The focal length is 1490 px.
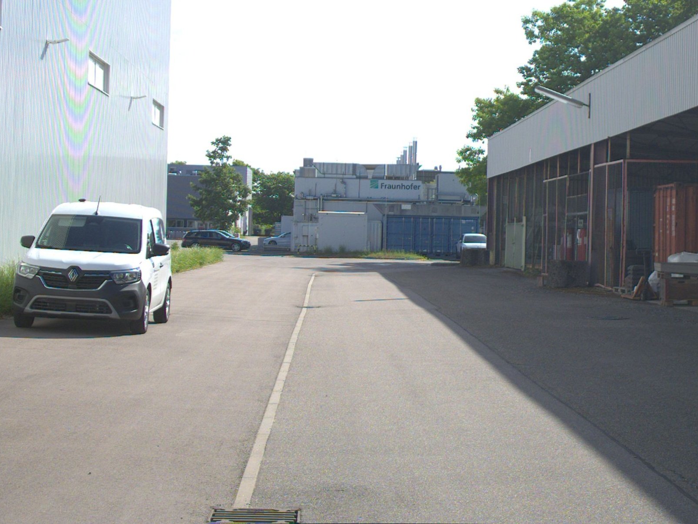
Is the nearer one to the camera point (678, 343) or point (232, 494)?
point (232, 494)

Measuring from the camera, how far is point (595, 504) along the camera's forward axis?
8.44 metres

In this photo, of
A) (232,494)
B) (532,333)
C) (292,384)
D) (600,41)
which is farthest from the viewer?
(600,41)

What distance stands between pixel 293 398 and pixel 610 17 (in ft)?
209

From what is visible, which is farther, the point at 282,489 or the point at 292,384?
the point at 292,384

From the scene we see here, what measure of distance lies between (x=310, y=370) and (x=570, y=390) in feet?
11.3

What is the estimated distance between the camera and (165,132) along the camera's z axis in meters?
60.8

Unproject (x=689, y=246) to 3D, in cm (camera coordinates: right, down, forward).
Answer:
(769, -36, 3373)

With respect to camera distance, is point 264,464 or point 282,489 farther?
point 264,464

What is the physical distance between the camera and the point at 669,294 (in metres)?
32.5

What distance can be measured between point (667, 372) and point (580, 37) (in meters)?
59.0

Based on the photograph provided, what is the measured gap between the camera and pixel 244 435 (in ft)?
37.7

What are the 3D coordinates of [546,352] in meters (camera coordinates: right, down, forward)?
(2.49, 1.13, 18.84)

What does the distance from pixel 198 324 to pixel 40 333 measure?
12.8 feet

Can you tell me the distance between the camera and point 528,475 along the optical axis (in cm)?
955

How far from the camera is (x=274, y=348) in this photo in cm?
1945

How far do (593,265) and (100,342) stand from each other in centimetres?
2313

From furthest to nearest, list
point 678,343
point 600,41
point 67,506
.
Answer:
1. point 600,41
2. point 678,343
3. point 67,506

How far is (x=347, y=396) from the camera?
14.1 m

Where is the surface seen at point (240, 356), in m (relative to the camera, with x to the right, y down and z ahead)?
(-1.30, 1.13, 17.97)

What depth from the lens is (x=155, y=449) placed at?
10505mm

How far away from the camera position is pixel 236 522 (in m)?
8.29

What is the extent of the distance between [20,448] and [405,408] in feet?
12.9
